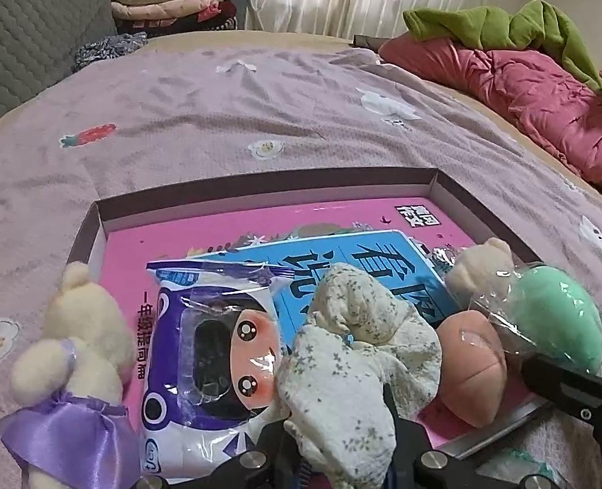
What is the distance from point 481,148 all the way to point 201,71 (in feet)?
1.64

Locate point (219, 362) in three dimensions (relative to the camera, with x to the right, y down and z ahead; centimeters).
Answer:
(-3.4, 4.7, 13.0)

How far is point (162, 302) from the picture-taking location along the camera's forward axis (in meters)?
0.15

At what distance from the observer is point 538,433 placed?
0.13 m

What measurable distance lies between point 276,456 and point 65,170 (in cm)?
35.9

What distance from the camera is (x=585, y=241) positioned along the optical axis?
0.30 meters

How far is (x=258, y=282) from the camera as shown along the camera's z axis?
164 millimetres

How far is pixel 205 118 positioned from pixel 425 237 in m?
0.28

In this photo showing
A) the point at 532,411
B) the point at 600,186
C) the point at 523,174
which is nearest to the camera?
the point at 532,411

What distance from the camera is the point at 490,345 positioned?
130 millimetres

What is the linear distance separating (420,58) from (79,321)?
1026 millimetres

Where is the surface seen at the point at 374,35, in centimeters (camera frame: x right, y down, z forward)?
(51.2, -172.1, 235.4)

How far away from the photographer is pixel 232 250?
22.8 centimetres

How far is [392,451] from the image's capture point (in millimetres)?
68

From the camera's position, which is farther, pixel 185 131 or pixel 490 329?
pixel 185 131

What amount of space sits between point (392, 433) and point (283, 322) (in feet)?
0.37

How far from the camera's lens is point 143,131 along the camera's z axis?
0.36 metres

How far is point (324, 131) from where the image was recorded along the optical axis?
0.37 meters

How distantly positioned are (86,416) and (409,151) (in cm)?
36.7

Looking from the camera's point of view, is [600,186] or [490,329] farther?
[600,186]

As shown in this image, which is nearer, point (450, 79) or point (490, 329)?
point (490, 329)

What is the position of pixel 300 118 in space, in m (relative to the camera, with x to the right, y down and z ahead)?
(-0.004, -0.160, 0.413)

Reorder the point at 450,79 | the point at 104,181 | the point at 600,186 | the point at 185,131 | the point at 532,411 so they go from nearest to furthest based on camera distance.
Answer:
the point at 532,411 → the point at 104,181 → the point at 185,131 → the point at 600,186 → the point at 450,79
